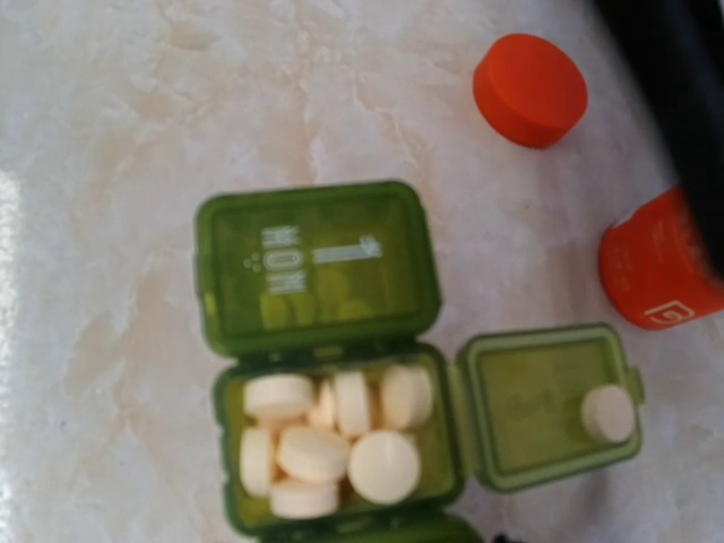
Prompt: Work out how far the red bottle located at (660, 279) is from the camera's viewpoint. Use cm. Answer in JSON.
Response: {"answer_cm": 21}

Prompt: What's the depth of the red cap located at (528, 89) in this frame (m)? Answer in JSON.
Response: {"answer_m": 0.24}

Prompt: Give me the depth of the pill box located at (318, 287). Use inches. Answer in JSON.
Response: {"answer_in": 4}

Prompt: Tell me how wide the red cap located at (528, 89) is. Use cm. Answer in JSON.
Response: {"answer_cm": 5}

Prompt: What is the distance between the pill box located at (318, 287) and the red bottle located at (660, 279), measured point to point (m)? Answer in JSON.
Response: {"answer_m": 0.17}

